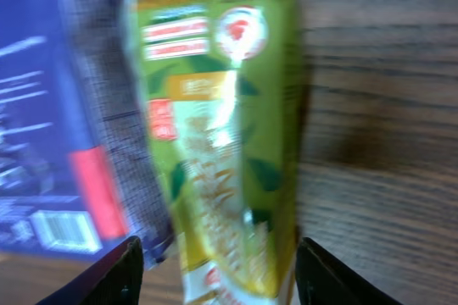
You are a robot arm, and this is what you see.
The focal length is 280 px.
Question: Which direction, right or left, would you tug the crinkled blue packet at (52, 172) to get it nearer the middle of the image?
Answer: right

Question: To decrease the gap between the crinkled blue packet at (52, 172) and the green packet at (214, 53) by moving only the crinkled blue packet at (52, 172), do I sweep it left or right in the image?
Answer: right

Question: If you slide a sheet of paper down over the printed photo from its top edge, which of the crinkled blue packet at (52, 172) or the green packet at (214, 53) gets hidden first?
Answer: the green packet

